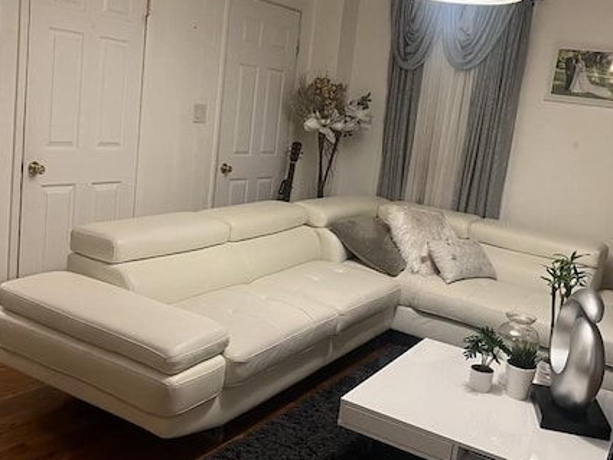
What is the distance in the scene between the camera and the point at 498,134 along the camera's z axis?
173 inches

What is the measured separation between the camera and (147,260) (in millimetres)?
3012

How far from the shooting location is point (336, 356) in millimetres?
3289

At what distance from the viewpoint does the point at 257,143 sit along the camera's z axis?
183 inches

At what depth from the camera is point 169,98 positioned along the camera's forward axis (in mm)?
3922

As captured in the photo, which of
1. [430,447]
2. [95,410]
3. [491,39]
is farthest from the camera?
[491,39]

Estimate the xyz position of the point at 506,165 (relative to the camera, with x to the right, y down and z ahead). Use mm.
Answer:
(1324, -430, 4440)

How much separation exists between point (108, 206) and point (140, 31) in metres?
0.97

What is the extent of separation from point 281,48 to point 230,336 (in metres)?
2.65

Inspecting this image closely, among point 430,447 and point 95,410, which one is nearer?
point 430,447

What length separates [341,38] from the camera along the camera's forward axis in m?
4.77

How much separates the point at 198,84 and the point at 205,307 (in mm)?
1682

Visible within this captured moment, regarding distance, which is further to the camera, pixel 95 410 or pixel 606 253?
pixel 606 253

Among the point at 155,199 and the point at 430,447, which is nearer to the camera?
the point at 430,447

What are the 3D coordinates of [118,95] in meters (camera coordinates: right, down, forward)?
(-1.00, -0.72, 3.60)

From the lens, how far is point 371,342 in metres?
3.95

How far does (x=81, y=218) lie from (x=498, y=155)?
8.59 ft

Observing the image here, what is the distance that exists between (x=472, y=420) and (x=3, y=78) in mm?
2467

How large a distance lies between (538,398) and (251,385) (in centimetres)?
108

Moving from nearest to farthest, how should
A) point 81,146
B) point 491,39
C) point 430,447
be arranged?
point 430,447 → point 81,146 → point 491,39

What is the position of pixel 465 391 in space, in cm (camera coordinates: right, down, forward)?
(60, 61, 259)

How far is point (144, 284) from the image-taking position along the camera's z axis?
290 cm

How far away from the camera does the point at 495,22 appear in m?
4.30
